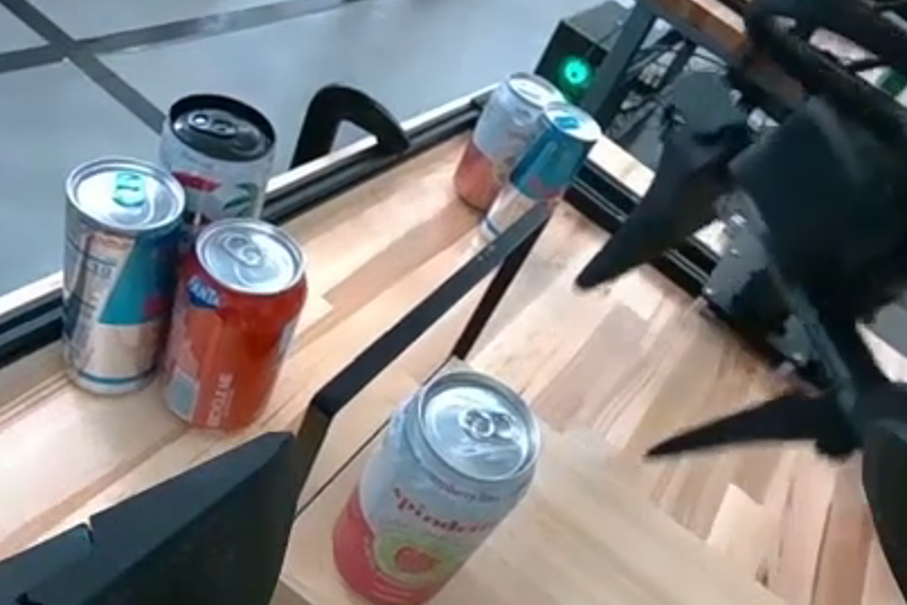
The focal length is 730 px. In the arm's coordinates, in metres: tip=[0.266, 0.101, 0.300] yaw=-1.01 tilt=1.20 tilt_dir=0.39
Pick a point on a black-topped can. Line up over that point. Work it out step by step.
Black-topped can: at (217, 138)
Spot straight below the gripper: below the image
Error right in the image ≈ -0.109 m
Error up in the image ≈ 0.282 m
Image right, in the arm's axes = (cos(yaw), sin(yaw)) = (cos(-1.01), sin(-1.01)) = (0.532, -0.847)
Image up, in the arm's axes = (-sin(yaw), cos(yaw)) = (0.847, 0.532)
Move = error right * image right + error up * image up = -0.109 * (0.532, -0.847) + 0.282 * (0.847, 0.532) = (0.181, 0.242) m
New position = tip + move = (0.266, 0.101) + (0.181, 0.242) = (0.447, 0.343) m
Length of the move = sqrt(0.181^2 + 0.242^2) = 0.302 m
Lined up already (within 0.02 m)? 0.302 >= 0.02, so no
